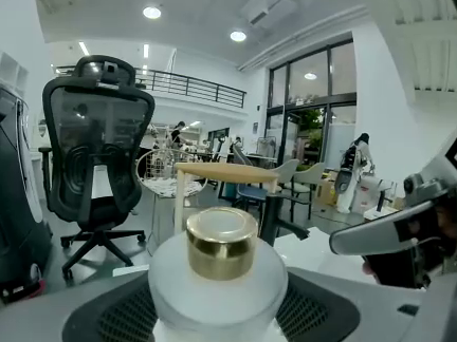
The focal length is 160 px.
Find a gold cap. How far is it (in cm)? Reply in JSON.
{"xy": [222, 234], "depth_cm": 5.4}
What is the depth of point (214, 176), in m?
0.48
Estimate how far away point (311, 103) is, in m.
4.29
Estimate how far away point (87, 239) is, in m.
0.89
